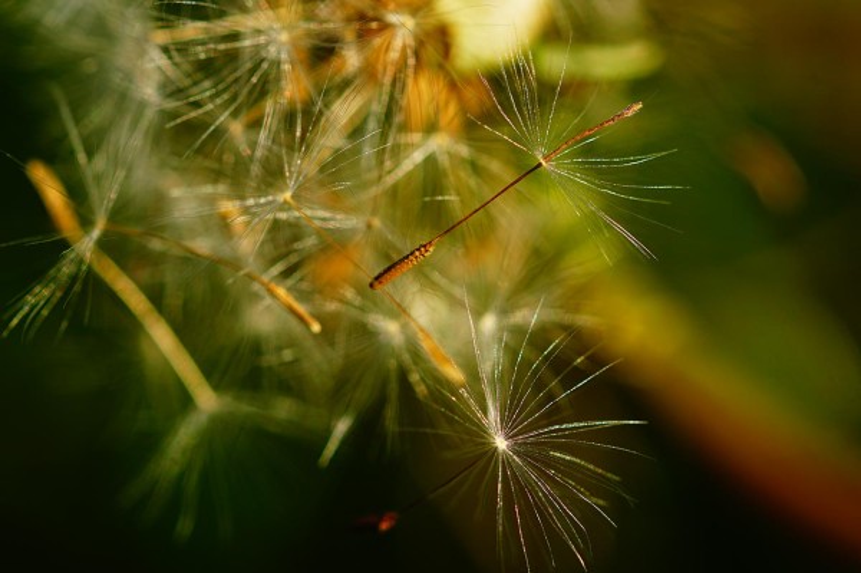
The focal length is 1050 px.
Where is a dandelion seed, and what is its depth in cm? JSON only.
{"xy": [467, 217], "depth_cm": 4.4}
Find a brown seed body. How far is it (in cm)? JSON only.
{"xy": [402, 264], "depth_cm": 4.5}
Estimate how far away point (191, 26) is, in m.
0.057
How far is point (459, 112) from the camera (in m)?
0.057
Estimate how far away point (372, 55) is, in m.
0.055
